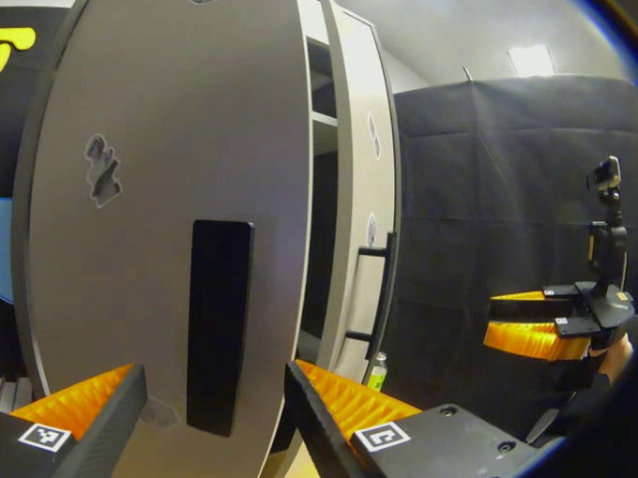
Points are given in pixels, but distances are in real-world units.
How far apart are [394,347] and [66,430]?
144.5cm

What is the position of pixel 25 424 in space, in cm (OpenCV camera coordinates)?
(-8.3, 7.3, 4.2)

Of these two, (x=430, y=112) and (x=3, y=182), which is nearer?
(x=3, y=182)

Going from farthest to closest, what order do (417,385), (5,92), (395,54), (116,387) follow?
(395,54) → (417,385) → (5,92) → (116,387)

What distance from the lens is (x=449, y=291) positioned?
1.22 metres

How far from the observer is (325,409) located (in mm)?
101

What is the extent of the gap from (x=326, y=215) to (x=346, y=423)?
0.55 meters

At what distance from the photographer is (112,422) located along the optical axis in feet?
0.24

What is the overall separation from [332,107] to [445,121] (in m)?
0.89

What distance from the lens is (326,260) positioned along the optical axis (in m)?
0.62

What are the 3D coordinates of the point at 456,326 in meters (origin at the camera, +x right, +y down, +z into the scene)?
(0.640, 0.420, 1.185)

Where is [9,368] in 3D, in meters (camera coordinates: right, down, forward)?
(-0.752, 0.427, 0.394)

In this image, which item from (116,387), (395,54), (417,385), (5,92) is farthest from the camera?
(395,54)

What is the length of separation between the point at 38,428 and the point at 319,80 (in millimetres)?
717

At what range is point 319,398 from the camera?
0.11 m

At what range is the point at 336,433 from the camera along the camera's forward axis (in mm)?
84

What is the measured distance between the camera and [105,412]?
0.243ft

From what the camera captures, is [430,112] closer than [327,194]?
No

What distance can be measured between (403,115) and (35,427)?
1.57 meters

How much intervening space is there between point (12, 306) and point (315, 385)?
2.599ft

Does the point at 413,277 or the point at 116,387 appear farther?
the point at 413,277

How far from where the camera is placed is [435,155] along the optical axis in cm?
126.1

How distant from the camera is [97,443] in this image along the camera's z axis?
0.185 feet
